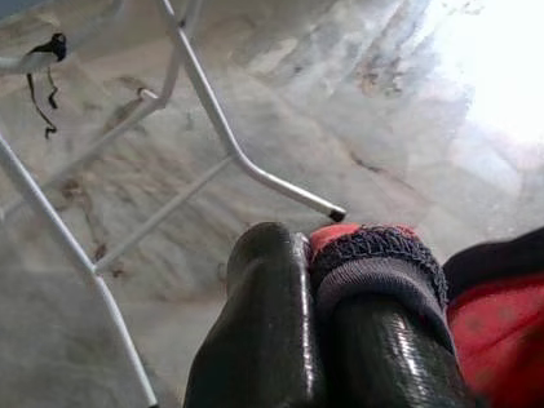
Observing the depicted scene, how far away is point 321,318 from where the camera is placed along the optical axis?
69 mm

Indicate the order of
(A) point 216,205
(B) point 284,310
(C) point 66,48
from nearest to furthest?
(B) point 284,310 → (C) point 66,48 → (A) point 216,205

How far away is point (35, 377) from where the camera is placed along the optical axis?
80.1cm

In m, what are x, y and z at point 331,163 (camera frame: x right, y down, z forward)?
(0.119, -0.079, 1.052)

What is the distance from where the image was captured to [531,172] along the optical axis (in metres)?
1.034

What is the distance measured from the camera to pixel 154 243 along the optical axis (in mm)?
925

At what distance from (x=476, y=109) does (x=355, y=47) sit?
1.112ft

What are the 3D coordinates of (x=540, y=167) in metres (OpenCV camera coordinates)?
(0.534, -0.072, 1.042)

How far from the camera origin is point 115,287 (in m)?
0.876

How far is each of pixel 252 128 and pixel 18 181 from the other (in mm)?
534

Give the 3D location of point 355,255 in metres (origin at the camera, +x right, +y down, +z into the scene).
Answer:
(0.011, 0.007, 0.071)

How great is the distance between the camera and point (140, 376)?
751mm

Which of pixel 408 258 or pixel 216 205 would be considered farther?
pixel 216 205

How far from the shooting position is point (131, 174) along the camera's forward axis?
1.035 m

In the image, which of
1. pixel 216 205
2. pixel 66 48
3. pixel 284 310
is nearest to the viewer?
pixel 284 310

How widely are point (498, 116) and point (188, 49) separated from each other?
704 mm

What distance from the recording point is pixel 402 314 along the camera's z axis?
65mm

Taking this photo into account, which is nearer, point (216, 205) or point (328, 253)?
point (328, 253)

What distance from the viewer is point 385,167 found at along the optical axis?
104.5 centimetres

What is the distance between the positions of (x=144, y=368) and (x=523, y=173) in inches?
31.28

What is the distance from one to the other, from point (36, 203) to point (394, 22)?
1.045 metres

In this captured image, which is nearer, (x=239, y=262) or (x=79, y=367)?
(x=239, y=262)

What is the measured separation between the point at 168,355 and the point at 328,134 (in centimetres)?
55.9
